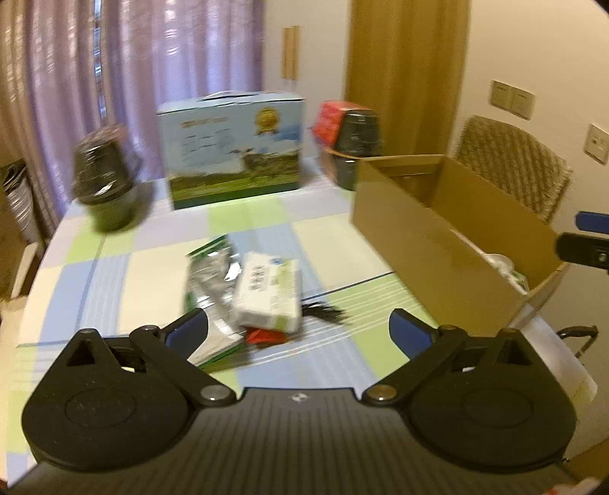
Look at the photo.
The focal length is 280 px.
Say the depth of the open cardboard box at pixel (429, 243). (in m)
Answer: 0.334
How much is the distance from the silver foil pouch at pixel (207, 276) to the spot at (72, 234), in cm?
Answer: 37.7
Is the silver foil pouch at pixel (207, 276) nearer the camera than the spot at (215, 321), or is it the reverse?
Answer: spot at (215, 321)
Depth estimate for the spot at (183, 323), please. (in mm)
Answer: 110
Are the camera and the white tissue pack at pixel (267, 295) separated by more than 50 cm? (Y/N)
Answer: N.
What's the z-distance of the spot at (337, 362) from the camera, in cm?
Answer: 30.8
